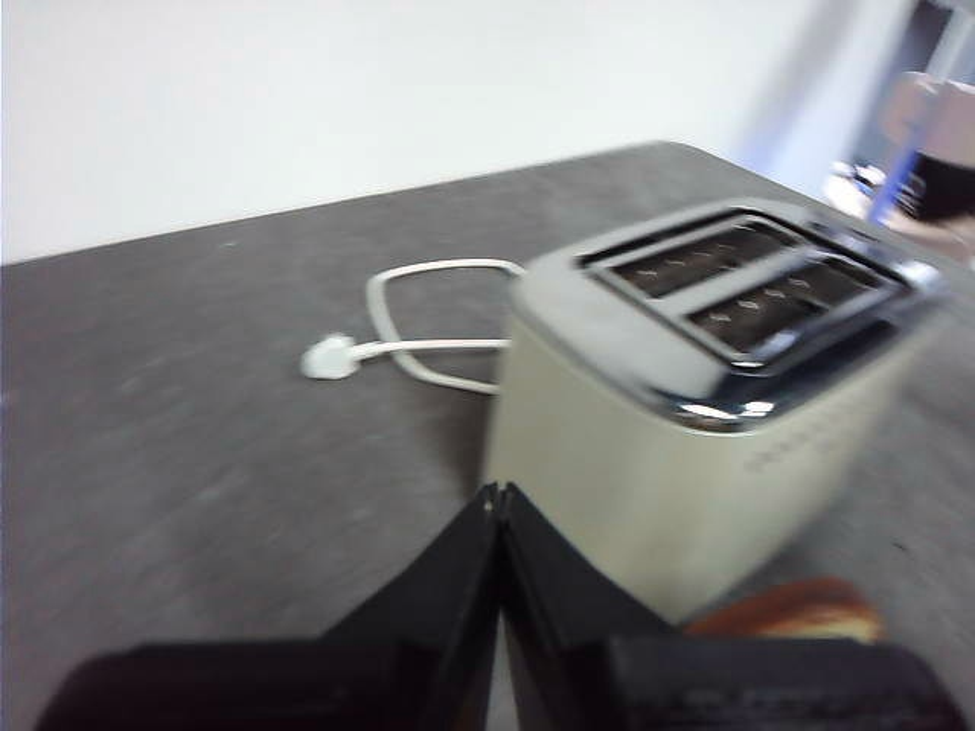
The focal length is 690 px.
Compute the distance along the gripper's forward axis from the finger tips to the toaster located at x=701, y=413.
I'd say 15.0 centimetres.
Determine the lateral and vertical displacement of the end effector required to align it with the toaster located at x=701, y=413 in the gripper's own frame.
You'd move 8.1 centimetres to the right and 4.5 centimetres down.
